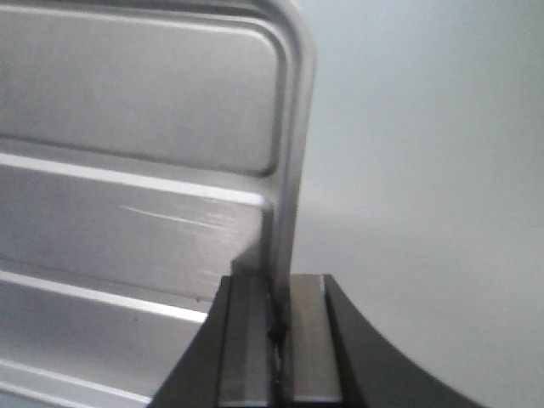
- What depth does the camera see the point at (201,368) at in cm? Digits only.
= 7.4
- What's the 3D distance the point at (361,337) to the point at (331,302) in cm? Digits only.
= 1.6
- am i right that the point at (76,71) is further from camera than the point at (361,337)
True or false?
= true
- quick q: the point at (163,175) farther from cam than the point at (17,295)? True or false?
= false
